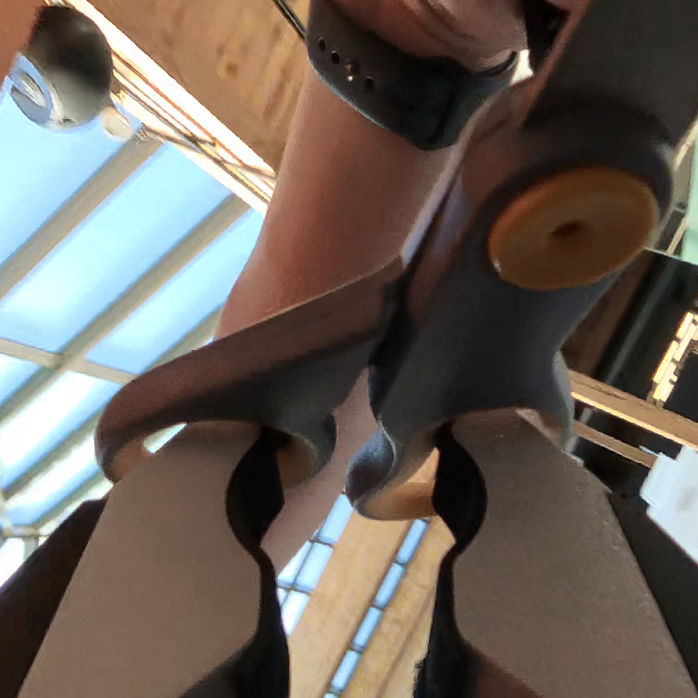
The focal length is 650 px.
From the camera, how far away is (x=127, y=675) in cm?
6.6

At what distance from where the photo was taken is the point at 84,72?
6.080 ft

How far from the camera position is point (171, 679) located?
0.065m

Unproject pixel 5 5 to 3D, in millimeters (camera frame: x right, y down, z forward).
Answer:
(-816, -796, 1674)

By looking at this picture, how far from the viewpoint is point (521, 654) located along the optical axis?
6.7 cm

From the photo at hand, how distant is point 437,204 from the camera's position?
0.088 m

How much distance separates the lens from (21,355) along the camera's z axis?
4484mm

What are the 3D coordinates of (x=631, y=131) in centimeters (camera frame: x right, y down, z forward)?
(3.0, -2.2, 7.1)

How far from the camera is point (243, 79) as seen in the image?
3061 millimetres

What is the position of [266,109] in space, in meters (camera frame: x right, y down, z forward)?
(-0.389, -1.098, 3.245)

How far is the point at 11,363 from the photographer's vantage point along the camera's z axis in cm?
455.6

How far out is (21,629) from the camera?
7.2cm
